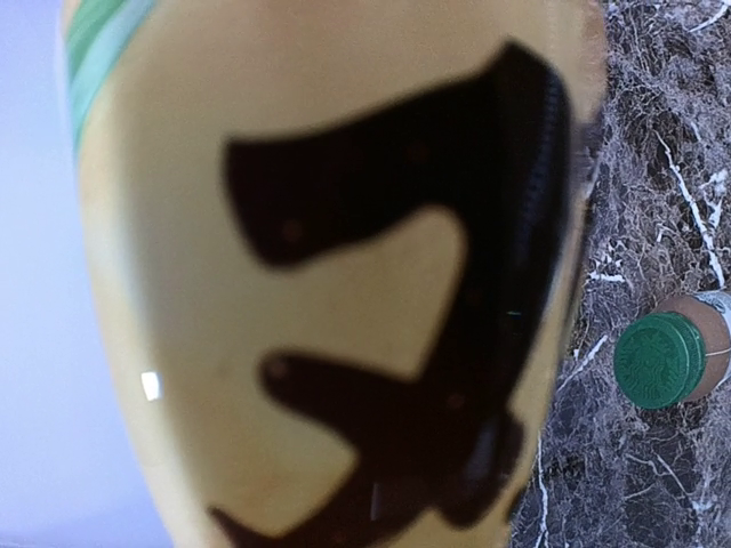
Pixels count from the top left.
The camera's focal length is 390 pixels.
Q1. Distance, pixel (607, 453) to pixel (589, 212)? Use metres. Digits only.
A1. 0.23

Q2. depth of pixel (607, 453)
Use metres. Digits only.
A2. 0.29

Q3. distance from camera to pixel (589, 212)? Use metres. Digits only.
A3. 0.32

